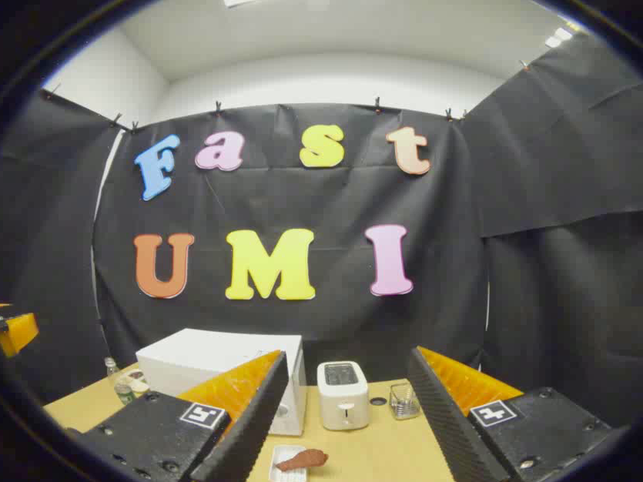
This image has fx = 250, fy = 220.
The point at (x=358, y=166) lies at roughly 1007 mm from the camera.
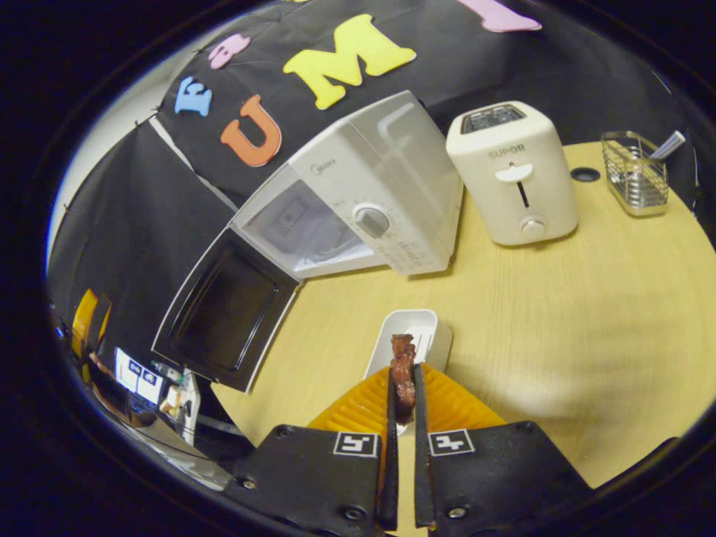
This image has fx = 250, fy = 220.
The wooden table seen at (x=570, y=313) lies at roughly 155 mm from the camera.
